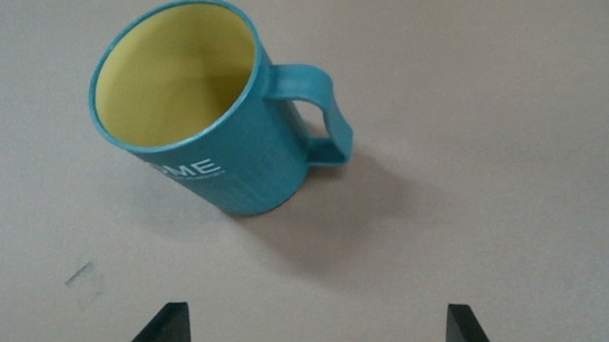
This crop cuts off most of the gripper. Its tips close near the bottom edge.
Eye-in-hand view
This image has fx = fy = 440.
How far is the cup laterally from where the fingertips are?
left: 0.082 m
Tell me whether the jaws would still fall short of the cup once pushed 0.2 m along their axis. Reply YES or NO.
NO
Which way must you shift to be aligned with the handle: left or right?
left
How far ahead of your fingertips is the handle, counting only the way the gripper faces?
0.034 m
